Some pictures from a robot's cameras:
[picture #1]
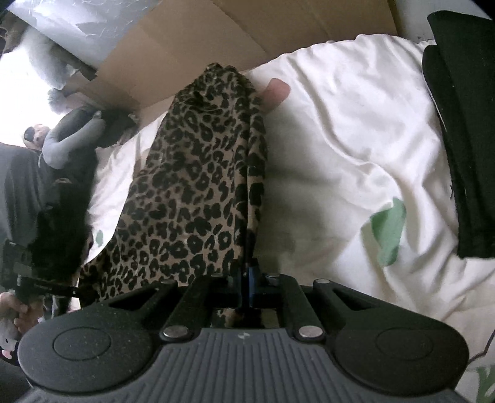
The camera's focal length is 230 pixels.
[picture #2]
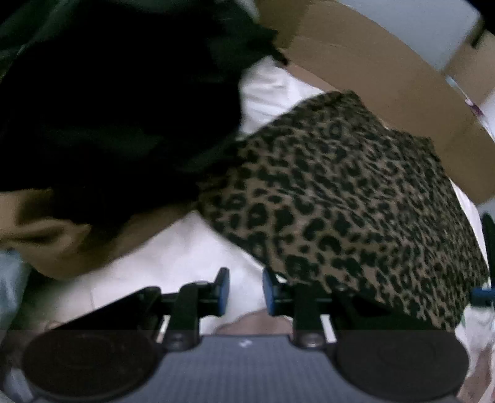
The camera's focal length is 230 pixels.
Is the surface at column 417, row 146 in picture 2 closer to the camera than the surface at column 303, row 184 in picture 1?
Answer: no
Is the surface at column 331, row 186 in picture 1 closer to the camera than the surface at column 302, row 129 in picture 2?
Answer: yes
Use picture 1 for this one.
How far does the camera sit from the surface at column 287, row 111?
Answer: 9.2 inches
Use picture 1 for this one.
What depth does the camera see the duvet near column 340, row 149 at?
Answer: 7.2 inches
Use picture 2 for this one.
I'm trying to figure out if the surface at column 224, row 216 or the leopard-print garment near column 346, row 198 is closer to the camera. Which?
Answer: the surface at column 224, row 216
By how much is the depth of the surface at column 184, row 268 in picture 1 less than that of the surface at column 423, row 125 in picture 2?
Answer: 8.0 inches
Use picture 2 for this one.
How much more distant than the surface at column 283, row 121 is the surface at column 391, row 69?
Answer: 4.0 inches
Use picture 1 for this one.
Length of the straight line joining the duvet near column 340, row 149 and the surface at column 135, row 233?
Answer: 9.6 inches
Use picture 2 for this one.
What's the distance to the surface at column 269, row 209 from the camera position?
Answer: 8.4 inches
